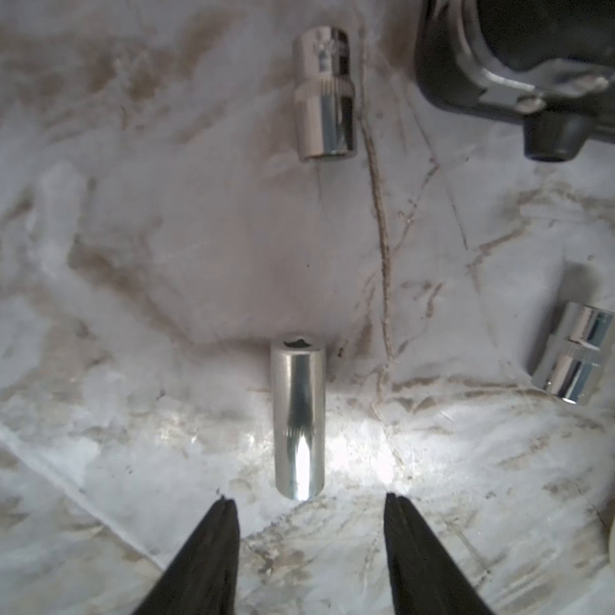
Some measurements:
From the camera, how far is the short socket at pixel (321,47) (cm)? ~8.1 centimetres
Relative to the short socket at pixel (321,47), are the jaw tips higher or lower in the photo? lower
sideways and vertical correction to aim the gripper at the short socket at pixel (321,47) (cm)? 0.2 centimetres to the right / 10.5 centimetres up
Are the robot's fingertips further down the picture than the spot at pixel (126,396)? yes
